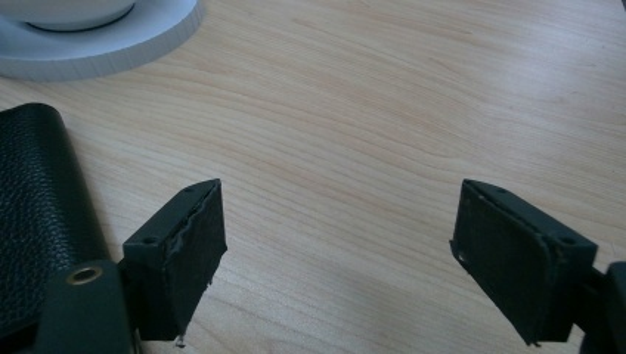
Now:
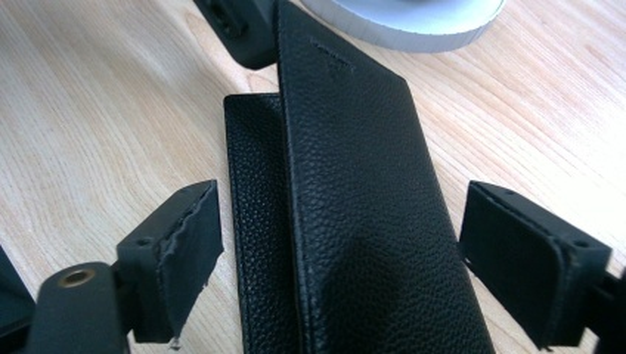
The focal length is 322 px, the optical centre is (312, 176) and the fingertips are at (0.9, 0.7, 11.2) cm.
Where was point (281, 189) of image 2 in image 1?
out of view
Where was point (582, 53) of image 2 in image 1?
[289, 26]
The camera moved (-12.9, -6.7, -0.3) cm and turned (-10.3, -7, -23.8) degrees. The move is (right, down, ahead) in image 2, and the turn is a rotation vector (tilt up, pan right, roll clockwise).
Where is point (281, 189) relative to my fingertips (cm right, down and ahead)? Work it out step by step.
Same point in image 1: out of view, so can't triangulate
Depth ~ 14.5 cm
Right of the camera = (x - centre x) * depth / focal length = (281 - 312) * 14.5 / 322 = -1.4 cm
Down from the camera = (y - centre y) * depth / focal length = (189 - 176) * 14.5 / 322 = 0.6 cm
From the fingertips = (right, down, depth) - fingertips = (-1.4, 0.6, 14.5) - (0.9, 0.7, 11.2) = (-2.3, -0.1, 3.3) cm
Is that point where the fingertips would close? no
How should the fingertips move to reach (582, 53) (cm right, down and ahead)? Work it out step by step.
Same point in image 1: (289, 26)
Lens distortion: small
With the camera's turn undone = (289, 26) rotated by (10.3, 7, 23.8) degrees = (410, -40)
Disparity in x = 410 - 582 = -172 px
Pixels from centre = 410 - 312 = 98 px
Depth = (focal length * move right - pixels from centre * move ahead) / disparity = (322 * (-12.9) - 98 * (-0.3)) / (-172) = (-4153.8 - (-29.4)) / (-172) = -4124.4 / (-172) = 24.0 cm
Right of the camera ~ 20.3 cm
Down from the camera ~ -9.3 cm
From the fingertips = (right, down, depth) - fingertips = (20.3, -9.3, 24.0) - (0.9, 0.7, 11.2) = (19.4, -10.0, 12.8) cm
Is that point where the fingertips would close? no
